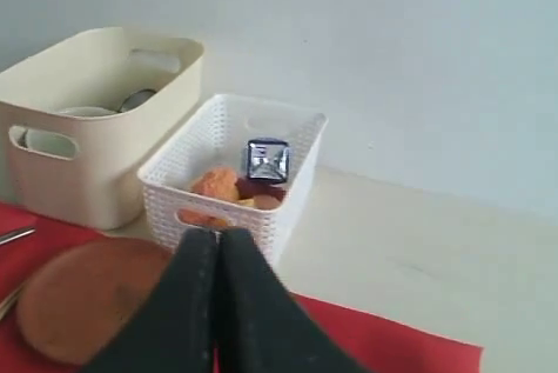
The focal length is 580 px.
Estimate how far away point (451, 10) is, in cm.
58.9
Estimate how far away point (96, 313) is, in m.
0.497
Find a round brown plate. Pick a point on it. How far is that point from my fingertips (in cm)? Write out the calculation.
Where the fingertips would meet: pixel (221, 270), depth ≈ 12.0 cm
Round brown plate: pixel (83, 295), depth ≈ 51.4 cm
Forward = object depth - fingertip depth = 51.4 - 12.0 = 39.4 cm
Right of the fingertips ≈ -11.6 cm
Down from the fingertips ≈ 13.2 cm
Distance = √(forward² + right² + down²) = √(39.4² + (-11.6)² + 13.2²) = 43.1 cm
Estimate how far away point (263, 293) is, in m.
0.089
